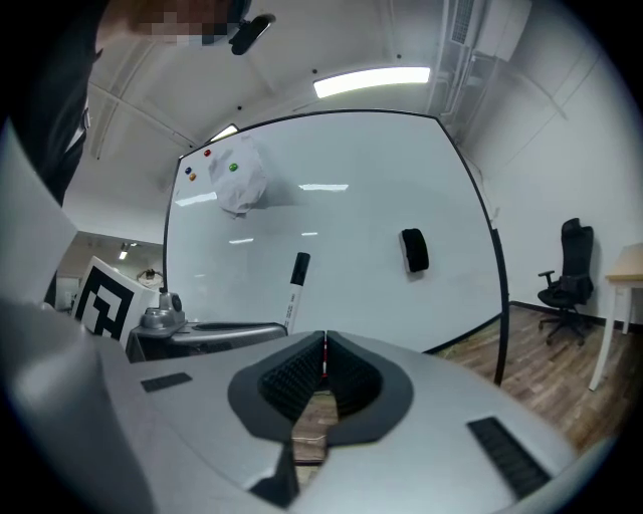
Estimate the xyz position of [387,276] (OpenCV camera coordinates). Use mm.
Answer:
(164, 51, 380)

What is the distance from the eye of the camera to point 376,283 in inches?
14.91

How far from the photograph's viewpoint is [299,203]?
41.3 cm

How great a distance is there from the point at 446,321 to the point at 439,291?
3.85 inches

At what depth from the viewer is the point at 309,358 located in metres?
0.08

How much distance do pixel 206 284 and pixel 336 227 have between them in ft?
1.39

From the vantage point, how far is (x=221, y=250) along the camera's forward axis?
0.40 metres

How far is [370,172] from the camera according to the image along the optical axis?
1.387 ft

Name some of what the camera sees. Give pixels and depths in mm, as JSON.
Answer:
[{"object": "green magnet", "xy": [233, 168], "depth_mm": 436}]

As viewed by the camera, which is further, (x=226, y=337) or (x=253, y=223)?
(x=253, y=223)

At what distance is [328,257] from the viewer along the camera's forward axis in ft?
1.28

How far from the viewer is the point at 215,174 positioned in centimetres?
43.4

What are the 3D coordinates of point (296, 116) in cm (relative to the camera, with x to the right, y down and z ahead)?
(-11.1, -55.5, 46.8)

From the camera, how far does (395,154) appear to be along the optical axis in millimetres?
432

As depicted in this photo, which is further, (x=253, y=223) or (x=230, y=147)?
(x=230, y=147)

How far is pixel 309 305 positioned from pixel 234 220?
33.5 centimetres

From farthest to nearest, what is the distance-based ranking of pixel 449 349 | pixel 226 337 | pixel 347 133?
pixel 347 133, pixel 449 349, pixel 226 337

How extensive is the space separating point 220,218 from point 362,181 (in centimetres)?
45.2
